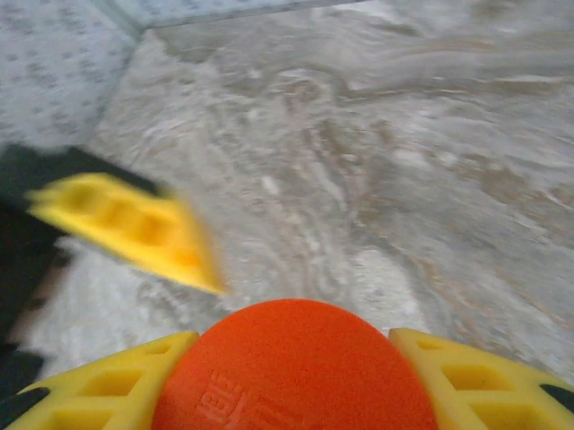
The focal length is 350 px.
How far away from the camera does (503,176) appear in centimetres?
28.4

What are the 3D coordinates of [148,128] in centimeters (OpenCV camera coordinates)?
(-22.7, -14.1, 56.6)

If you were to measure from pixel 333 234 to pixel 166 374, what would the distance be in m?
0.28

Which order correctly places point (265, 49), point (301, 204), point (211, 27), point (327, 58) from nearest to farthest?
point (301, 204) < point (327, 58) < point (265, 49) < point (211, 27)

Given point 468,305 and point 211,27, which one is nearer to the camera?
point 468,305

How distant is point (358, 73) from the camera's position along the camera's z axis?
0.39m

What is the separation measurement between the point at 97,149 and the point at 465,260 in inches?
24.32

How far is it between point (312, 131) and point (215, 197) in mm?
145

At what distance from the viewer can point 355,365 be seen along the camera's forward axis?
0.06 m

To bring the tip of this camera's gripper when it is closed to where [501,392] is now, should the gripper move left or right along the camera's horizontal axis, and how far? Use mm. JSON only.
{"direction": "right", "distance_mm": 36}

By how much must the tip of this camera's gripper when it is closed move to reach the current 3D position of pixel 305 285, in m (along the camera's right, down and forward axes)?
(0.016, 0.032, 0.247)

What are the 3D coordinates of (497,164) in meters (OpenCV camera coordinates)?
(0.175, -0.043, 0.290)

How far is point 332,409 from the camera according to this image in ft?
0.20

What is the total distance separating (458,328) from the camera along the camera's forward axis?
0.27 metres

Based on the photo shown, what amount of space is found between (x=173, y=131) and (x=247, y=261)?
26.4 centimetres

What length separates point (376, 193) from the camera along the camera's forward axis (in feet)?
1.10

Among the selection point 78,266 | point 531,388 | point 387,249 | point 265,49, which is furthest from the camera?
point 78,266

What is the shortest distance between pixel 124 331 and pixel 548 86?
518 mm

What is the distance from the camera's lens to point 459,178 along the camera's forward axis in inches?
11.87

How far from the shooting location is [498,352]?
249mm

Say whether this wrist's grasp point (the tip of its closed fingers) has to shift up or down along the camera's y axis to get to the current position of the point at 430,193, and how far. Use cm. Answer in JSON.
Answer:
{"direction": "up", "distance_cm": 5.4}

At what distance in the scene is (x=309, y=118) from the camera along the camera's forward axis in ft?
1.33

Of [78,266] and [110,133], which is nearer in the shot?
[78,266]

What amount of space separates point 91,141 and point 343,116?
504 millimetres

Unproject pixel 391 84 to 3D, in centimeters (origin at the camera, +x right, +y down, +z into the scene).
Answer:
(10.8, -13.8, 36.6)

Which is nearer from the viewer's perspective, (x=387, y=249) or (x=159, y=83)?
(x=387, y=249)

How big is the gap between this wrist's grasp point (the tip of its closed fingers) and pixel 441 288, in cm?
22.5
